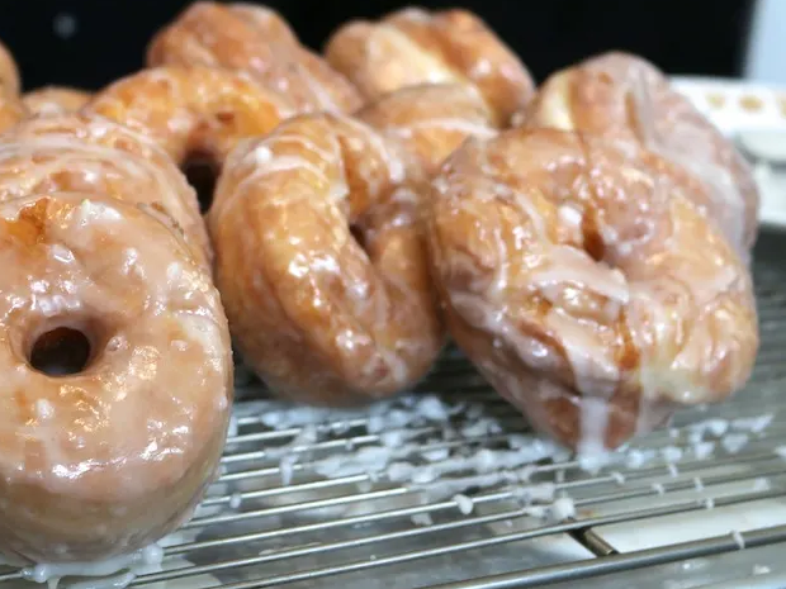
**Question:** Depth reading at the donut hole at [61, 351]?
A: 16 inches
B: 35 inches
**Answer:** A

